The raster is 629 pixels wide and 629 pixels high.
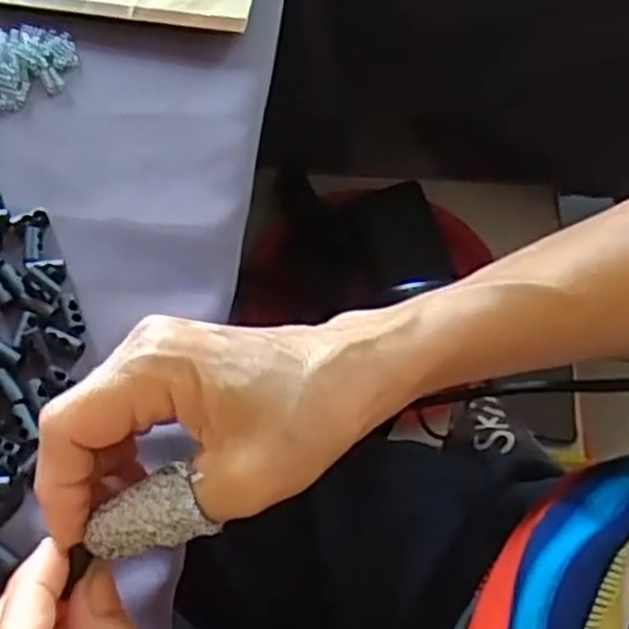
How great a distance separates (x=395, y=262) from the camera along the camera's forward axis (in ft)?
2.628

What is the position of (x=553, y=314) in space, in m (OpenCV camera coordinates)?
(0.087, 0.000, 0.304)

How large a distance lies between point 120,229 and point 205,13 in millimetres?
142

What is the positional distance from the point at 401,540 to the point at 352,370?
191mm

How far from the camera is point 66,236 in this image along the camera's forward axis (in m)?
0.364

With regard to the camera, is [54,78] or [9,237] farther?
[54,78]

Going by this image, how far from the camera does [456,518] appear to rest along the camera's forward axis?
0.413m

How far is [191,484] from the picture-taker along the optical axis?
9.19 inches

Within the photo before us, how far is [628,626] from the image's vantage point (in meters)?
0.296

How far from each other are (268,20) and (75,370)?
22.6 centimetres

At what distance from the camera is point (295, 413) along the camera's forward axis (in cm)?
24.1

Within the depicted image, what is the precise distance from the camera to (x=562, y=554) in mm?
348

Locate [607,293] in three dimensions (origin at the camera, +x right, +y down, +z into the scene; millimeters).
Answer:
(110, -8, 315)

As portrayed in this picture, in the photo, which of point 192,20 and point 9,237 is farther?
point 192,20

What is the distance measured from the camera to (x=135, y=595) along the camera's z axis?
11.48 inches

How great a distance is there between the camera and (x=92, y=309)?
345mm

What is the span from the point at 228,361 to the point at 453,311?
9.0 cm

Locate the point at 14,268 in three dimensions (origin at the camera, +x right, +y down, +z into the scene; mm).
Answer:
(-142, -22, 350)

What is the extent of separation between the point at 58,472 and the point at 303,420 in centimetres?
7.7

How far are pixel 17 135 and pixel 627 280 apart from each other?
0.969 feet
